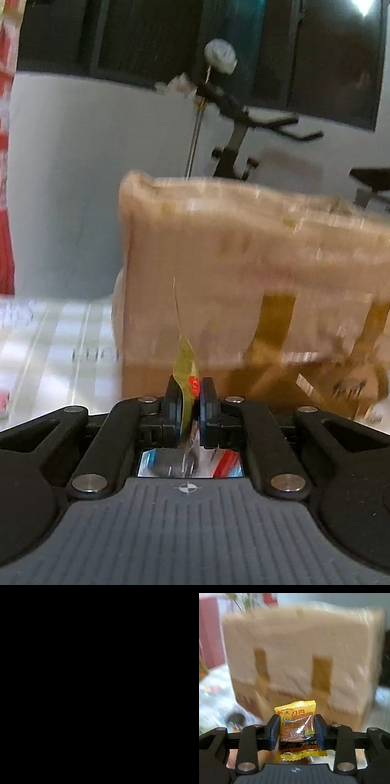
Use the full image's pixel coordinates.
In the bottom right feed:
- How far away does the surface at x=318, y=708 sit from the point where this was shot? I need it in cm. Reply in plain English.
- The surface at x=318, y=708 appears at a camera distance of 24.6 centimetres.
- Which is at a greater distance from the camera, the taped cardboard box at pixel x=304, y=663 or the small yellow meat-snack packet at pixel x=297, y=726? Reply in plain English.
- Of the taped cardboard box at pixel x=304, y=663 and the small yellow meat-snack packet at pixel x=297, y=726, the more remote from the camera is the taped cardboard box.
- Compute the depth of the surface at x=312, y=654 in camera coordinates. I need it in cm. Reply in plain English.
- From where the picture was taken, the surface at x=312, y=654 is about 21.4 centimetres away.
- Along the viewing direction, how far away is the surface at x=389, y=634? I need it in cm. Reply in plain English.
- The z-distance from the camera to the surface at x=389, y=634 is 119.4 centimetres.
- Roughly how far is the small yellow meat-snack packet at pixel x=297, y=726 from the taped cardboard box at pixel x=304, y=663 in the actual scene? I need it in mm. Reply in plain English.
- As the crow flies, the small yellow meat-snack packet at pixel x=297, y=726 to the taped cardboard box at pixel x=304, y=663 is 113 millimetres.
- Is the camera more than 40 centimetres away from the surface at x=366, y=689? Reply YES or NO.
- NO
